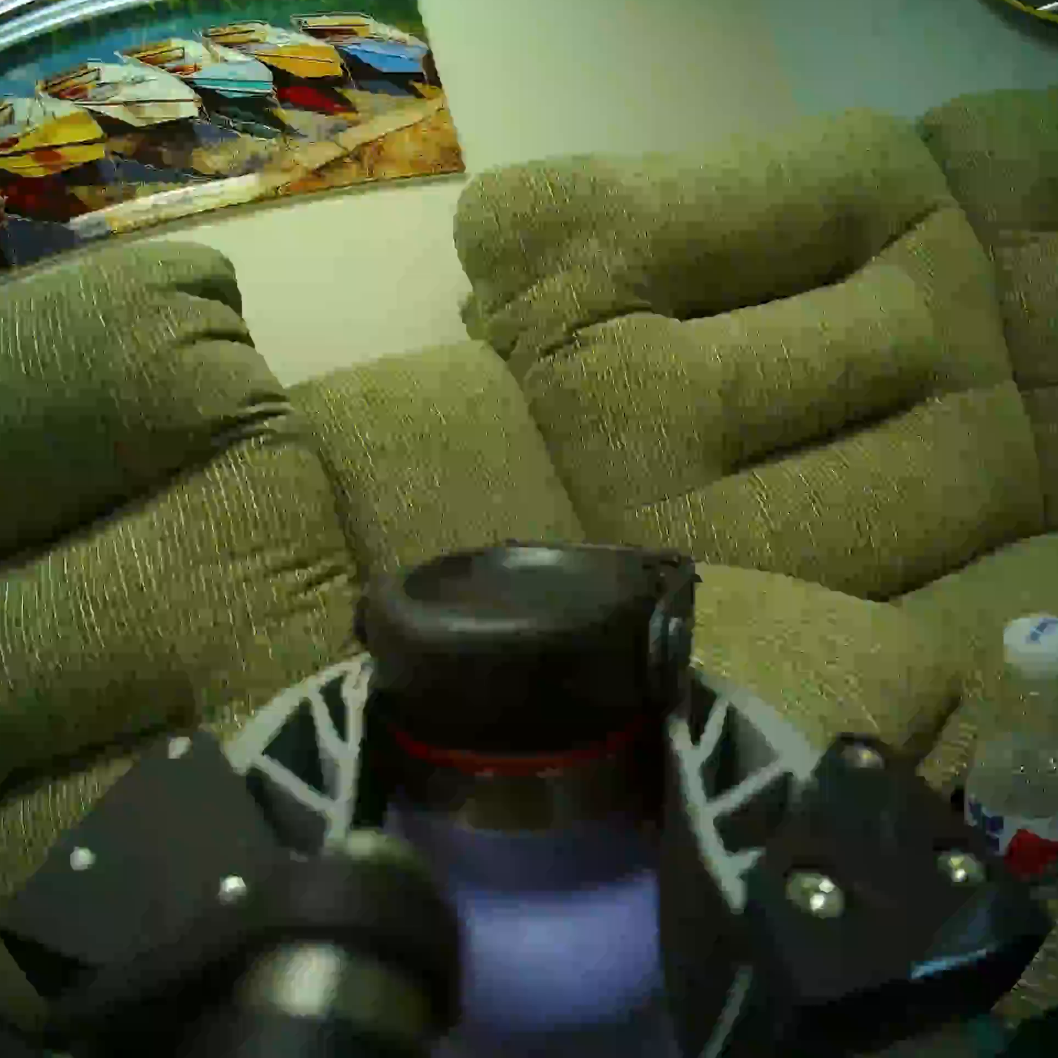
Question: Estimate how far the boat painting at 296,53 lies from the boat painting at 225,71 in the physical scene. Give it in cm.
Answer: ~12.9 centimetres

